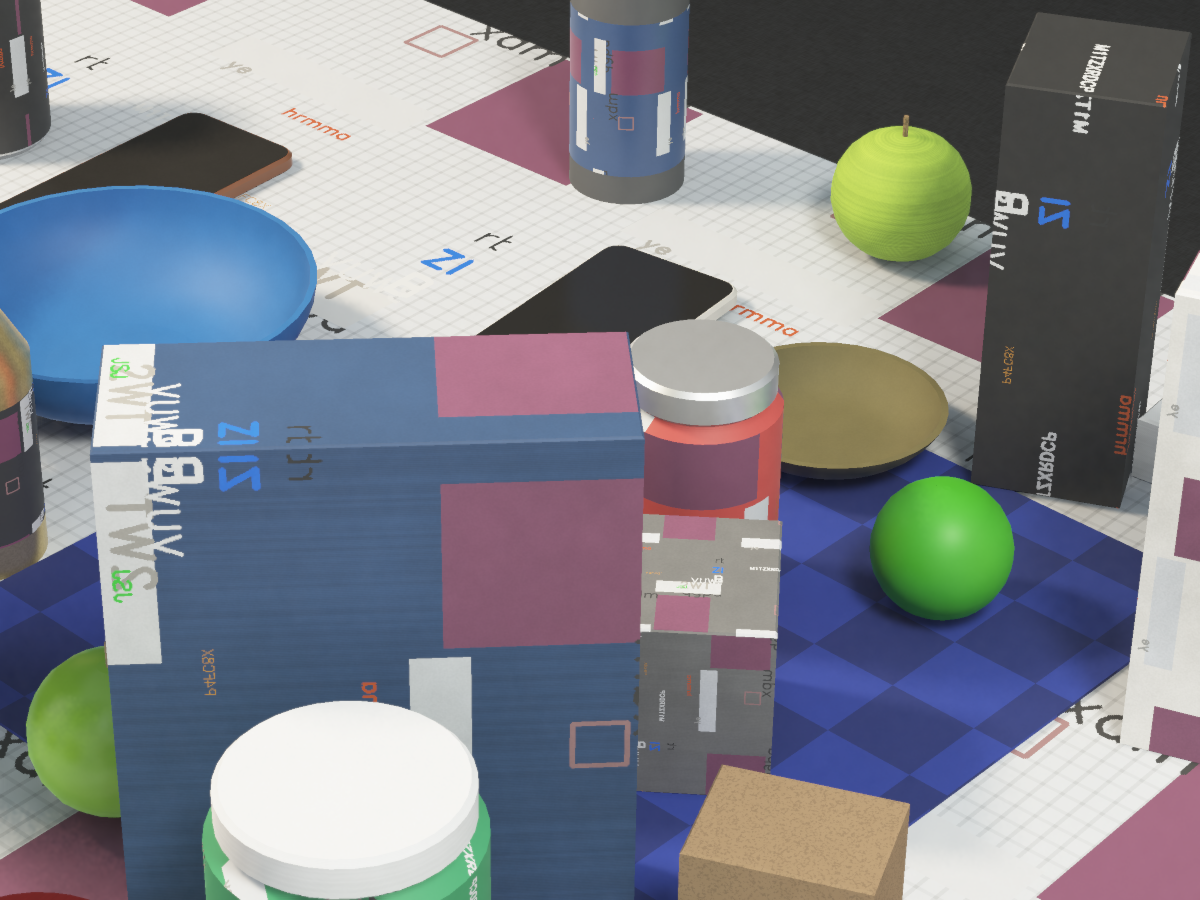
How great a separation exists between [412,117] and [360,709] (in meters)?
0.714

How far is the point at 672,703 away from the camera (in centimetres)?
117.1

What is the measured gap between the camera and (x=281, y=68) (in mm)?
1703

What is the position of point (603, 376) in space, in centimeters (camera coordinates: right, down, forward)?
(0.1, -2.3, 102.1)

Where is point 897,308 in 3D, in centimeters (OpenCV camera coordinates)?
(13.7, -6.5, 149.9)

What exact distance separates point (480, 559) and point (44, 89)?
68.4 centimetres

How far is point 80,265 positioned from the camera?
4.881 ft

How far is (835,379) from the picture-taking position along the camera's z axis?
1424mm

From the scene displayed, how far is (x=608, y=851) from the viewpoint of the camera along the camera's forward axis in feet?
3.538

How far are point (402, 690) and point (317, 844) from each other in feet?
0.362

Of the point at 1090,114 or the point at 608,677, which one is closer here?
the point at 608,677

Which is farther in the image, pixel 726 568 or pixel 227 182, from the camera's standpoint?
pixel 227 182

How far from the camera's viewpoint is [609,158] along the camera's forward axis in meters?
1.569

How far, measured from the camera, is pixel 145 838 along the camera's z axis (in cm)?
106.1

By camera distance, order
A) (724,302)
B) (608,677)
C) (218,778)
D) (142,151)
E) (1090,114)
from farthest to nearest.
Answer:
(142,151) > (724,302) > (1090,114) > (608,677) > (218,778)

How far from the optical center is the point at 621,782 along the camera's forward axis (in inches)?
41.85

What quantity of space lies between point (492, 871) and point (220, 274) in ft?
1.574
